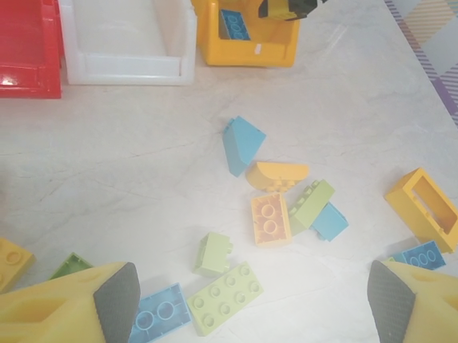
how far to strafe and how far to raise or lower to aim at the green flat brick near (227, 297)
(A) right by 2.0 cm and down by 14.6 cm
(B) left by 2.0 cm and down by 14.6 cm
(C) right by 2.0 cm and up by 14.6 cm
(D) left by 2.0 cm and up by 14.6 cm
B
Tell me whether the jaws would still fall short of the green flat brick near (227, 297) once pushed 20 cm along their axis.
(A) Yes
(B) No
B
